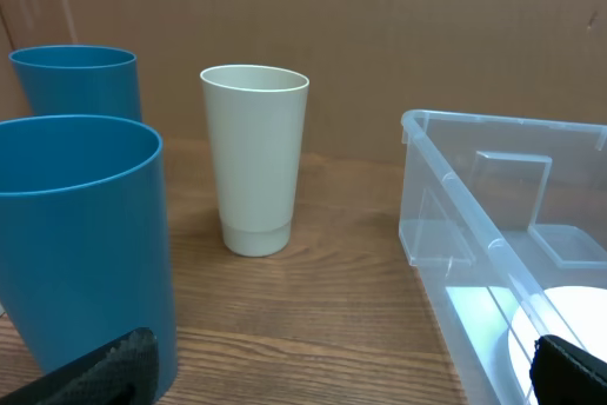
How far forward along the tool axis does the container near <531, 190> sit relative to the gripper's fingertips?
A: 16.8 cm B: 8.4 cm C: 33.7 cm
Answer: C: 33.7 cm
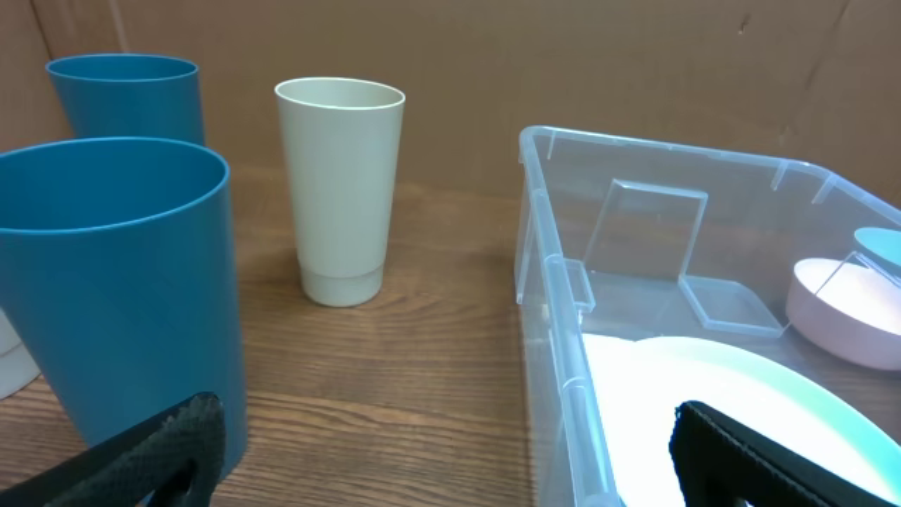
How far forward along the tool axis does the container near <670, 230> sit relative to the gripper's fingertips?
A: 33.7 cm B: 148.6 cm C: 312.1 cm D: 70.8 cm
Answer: A: 33.7 cm
